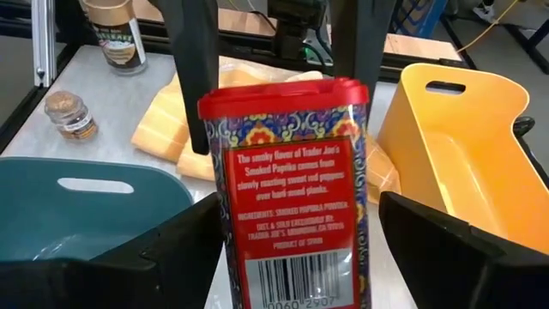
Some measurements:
Which gripper side, right or left, should face away from the spice jar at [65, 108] for a sideways push, as the camera sees it?
1: right
2: left
1
To retreat from the glossy teal plastic bin at [62, 222], should a gripper at the image's centre head right or left in the picture?
1: left
2: right
2
